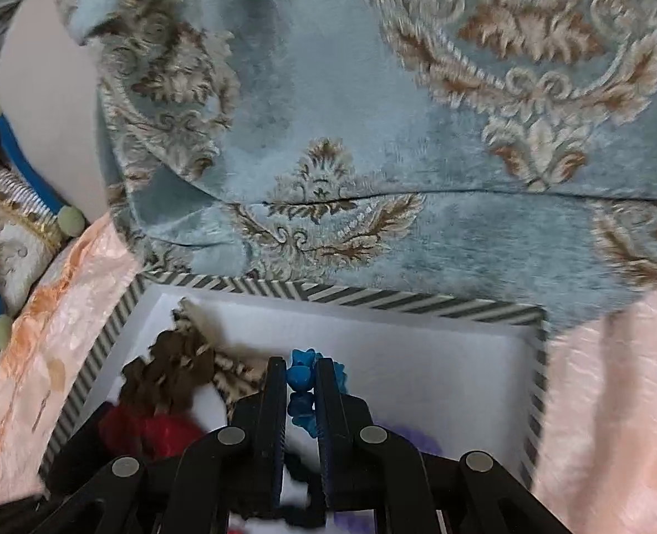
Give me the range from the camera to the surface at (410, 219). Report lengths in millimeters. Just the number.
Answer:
237
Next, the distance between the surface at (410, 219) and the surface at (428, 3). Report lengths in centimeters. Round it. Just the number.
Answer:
15
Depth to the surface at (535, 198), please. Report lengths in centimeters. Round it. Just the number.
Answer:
21
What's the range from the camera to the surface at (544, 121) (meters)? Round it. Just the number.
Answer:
0.18
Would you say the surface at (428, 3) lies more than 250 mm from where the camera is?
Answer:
no
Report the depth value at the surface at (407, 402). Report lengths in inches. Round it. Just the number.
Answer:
7
